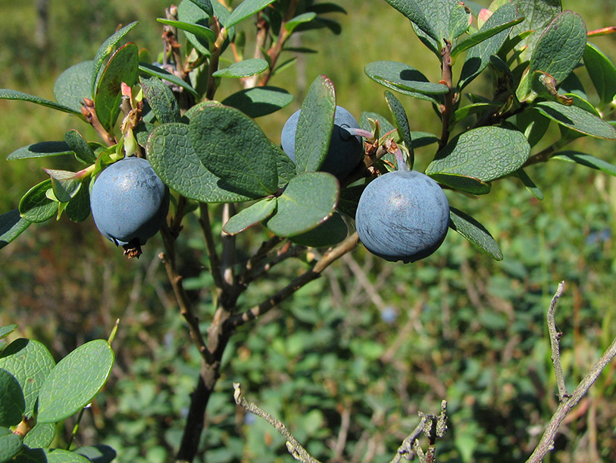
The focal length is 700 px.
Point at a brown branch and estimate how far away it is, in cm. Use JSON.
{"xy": [296, 282], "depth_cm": 9.2}
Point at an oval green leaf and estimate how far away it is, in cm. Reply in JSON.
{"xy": [184, 165], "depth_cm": 6.8}
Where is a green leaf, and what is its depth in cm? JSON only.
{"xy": [482, 154], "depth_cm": 7.3}
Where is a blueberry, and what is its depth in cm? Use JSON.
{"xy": [402, 216], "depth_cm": 6.7}
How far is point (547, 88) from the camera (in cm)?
7.3
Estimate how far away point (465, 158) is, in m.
0.073
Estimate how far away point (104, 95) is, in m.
0.074
